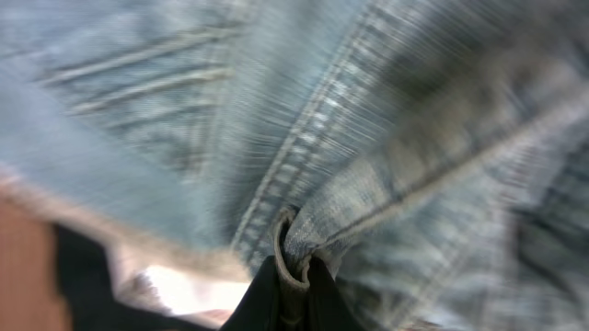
Q: Find the distance between the spot at <268, 290> and the camera. In inches, please.
A: 2.7
Q: What depth does the camera see the spot at <260, 312> at (inches)?
A: 2.4
Q: i need the depth for the spot at <311, 271>
In inches, please.
A: 3.1
Q: Give me the range from the camera to the spot at <271, 277>. In inches, please.
A: 3.0
Q: What's the 3D distance the spot at <311, 271> to the spot at <260, 312> (inches)?
A: 0.9
